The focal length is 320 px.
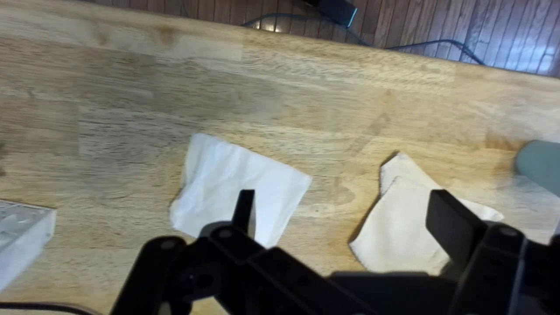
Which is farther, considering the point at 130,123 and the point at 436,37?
the point at 436,37

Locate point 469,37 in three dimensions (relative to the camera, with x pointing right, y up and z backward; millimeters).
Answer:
(792, 517, -1362)

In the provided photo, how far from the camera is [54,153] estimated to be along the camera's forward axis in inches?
15.14

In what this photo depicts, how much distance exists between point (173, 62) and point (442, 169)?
0.401 m

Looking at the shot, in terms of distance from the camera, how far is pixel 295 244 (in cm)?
47.9

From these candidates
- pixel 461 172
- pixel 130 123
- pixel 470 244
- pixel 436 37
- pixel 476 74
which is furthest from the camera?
pixel 436 37

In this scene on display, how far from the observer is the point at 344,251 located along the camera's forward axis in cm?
49.9

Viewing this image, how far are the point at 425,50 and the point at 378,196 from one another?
110.4 centimetres

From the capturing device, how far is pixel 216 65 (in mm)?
382

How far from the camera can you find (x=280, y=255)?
9.5 centimetres

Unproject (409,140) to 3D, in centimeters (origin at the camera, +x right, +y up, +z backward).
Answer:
(18.0, 2.7, -45.5)

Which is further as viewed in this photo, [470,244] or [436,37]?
[436,37]

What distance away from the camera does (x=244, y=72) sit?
39.0 cm

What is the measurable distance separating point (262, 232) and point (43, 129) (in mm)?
298

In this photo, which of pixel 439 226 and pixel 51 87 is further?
pixel 51 87

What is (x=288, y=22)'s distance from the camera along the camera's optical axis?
118.6 centimetres

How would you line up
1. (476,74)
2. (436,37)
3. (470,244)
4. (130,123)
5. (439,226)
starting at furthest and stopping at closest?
1. (436,37)
2. (476,74)
3. (130,123)
4. (439,226)
5. (470,244)

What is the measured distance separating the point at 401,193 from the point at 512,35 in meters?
1.375

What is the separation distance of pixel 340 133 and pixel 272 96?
0.105 m

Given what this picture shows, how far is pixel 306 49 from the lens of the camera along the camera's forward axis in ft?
1.293

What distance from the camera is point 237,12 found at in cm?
115.3

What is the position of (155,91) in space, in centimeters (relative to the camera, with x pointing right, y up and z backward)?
(-15.2, 8.0, -38.1)

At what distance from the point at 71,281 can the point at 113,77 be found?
0.286 metres
